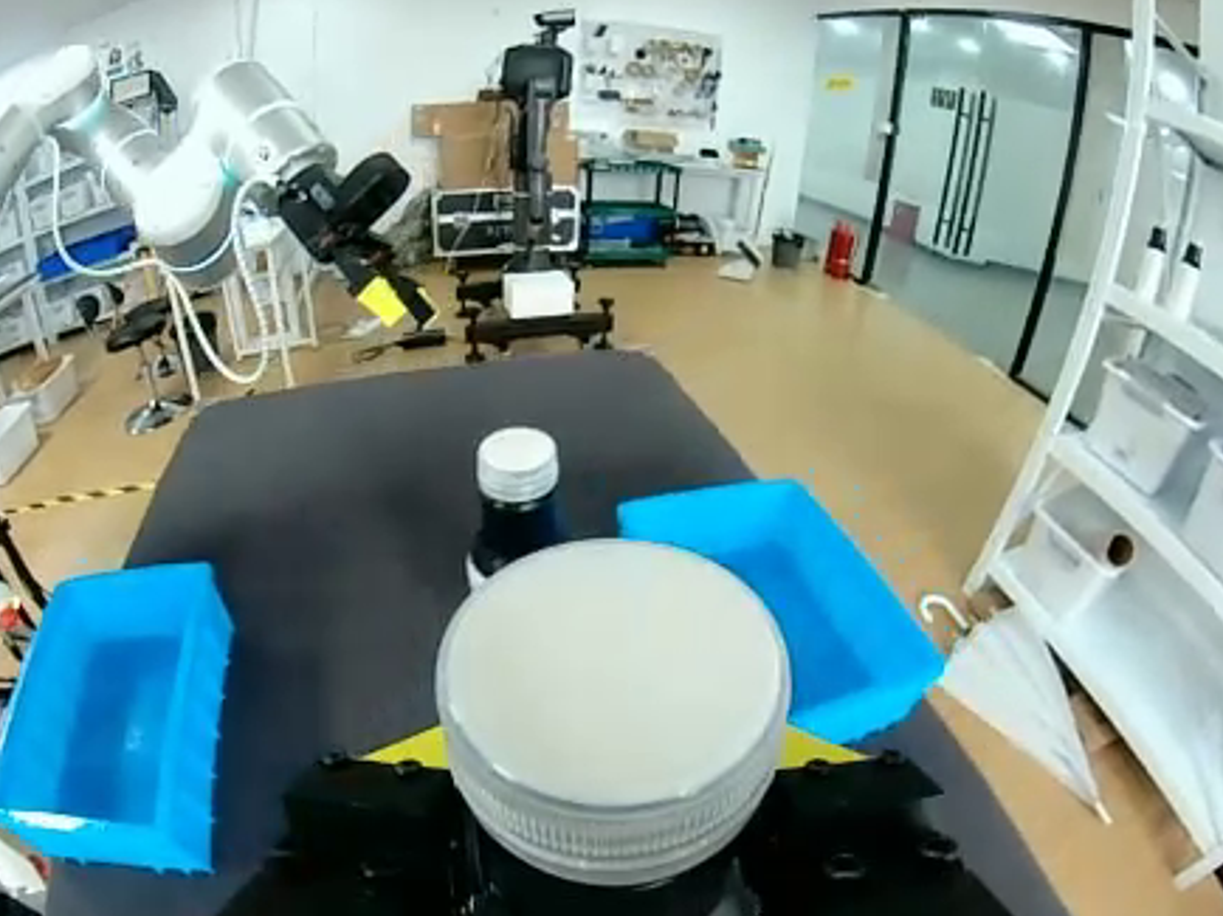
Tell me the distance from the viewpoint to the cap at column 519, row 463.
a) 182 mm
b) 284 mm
b
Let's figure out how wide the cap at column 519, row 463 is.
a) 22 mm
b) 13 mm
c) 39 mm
c
